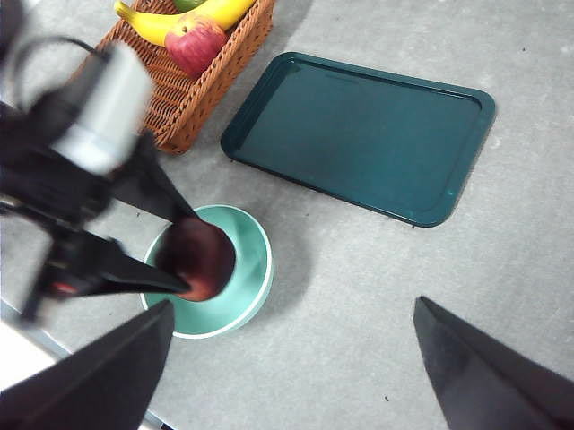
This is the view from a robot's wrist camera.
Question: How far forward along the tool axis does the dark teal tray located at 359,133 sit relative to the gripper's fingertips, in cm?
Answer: 33.1 cm.

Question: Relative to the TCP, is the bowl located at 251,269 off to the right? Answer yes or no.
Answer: No.

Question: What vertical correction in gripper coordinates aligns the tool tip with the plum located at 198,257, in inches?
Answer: Down by 2.7 in.

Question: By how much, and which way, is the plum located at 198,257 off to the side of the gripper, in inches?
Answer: Left by 2.8 in.

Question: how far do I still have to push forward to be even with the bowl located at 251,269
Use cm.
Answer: 23.5 cm.

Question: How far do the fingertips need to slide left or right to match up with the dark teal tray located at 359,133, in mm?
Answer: Right by 70 mm.

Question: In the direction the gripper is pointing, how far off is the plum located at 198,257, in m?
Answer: 0.166 m.

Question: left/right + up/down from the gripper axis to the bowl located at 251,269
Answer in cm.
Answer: Left by 4.1 cm / down by 11.6 cm.

